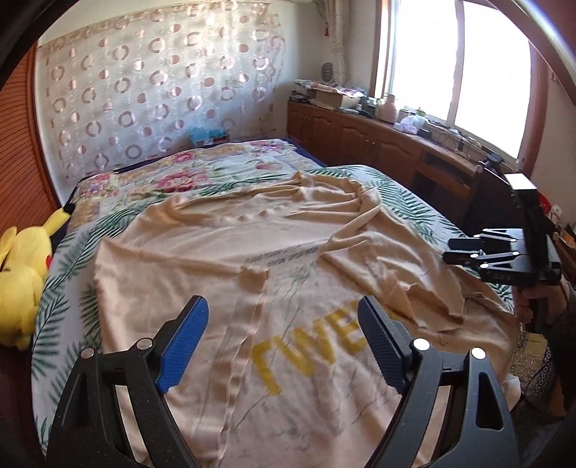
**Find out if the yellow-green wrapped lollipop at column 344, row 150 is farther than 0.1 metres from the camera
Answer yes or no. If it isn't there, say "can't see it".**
can't see it

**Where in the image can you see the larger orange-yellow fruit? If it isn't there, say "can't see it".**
can't see it

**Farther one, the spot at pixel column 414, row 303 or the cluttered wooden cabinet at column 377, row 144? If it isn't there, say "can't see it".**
the cluttered wooden cabinet at column 377, row 144

